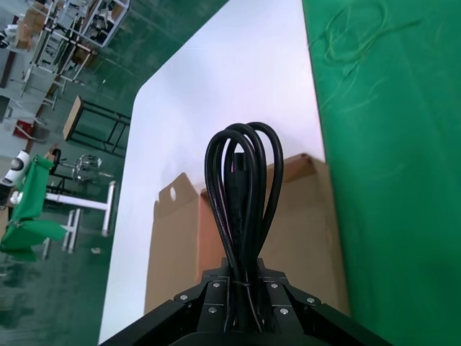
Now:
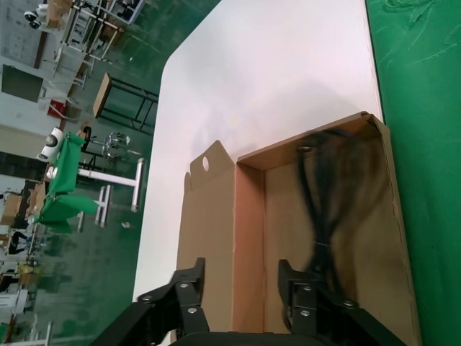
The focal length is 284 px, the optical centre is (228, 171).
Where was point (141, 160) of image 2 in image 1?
[113, 183]
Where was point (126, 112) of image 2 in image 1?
[98, 134]
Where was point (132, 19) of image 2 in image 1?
[105, 42]
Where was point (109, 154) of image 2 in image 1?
[79, 177]
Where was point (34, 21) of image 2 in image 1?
[2, 41]
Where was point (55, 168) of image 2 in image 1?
[20, 193]
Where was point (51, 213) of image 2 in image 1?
[14, 241]
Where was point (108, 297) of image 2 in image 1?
[75, 329]
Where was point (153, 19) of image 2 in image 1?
[127, 43]
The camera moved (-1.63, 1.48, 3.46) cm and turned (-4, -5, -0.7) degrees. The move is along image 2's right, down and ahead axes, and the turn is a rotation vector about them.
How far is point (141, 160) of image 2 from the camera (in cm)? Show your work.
Match in image 1: (113, 183)
Lens distortion: small
Corrected for the turn = (113, 183) rotated by (4, 5, 0.7) degrees = (141, 162)
Disparity in y = 162 - 160 = 2 px, too small to triangulate
Depth: about 275.2 cm
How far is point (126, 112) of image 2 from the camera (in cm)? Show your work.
Match in image 1: (98, 134)
Lens distortion: small
Corrected for the turn = (98, 134) rotated by (4, 5, 0.7) degrees = (126, 114)
Disparity in y = 114 - 112 = 2 px, too small to triangulate
Depth: about 334.1 cm
